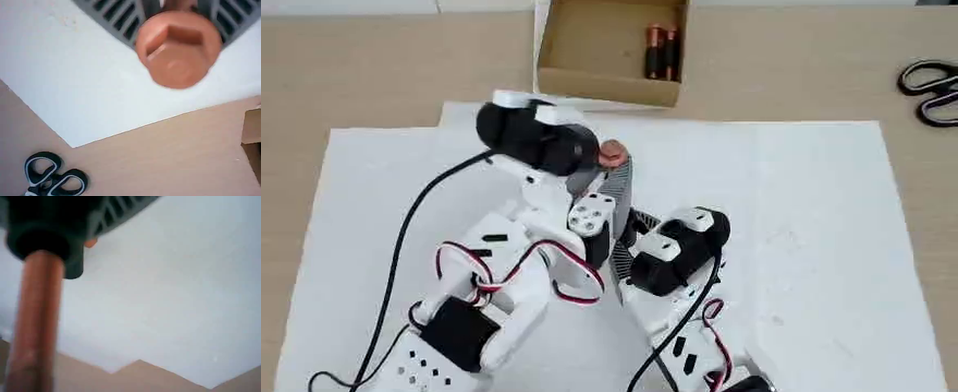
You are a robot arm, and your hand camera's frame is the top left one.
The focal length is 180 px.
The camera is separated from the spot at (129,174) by 27.4 cm.
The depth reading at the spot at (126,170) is 27.4 cm.
